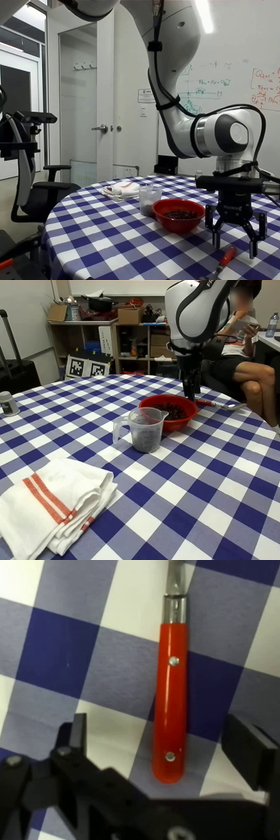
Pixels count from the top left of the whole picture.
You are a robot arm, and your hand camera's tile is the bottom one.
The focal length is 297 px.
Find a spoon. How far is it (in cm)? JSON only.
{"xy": [172, 670], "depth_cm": 15.2}
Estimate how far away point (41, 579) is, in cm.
16.9
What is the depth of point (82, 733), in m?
0.14
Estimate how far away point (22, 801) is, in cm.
9.8
